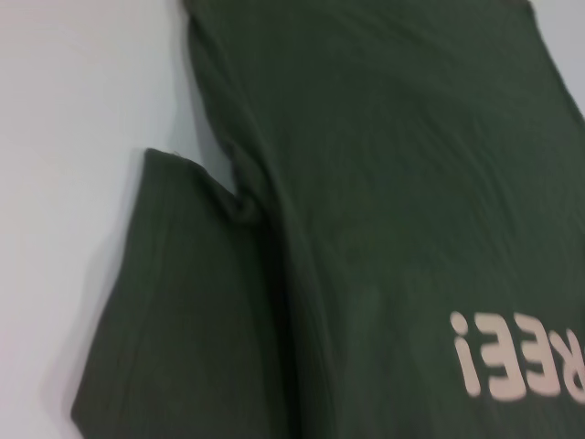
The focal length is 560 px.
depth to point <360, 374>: 30.0 centimetres
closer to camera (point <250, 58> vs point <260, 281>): Point <260, 281>
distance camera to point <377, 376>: 30.8 centimetres
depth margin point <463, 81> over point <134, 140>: 24.8 centimetres
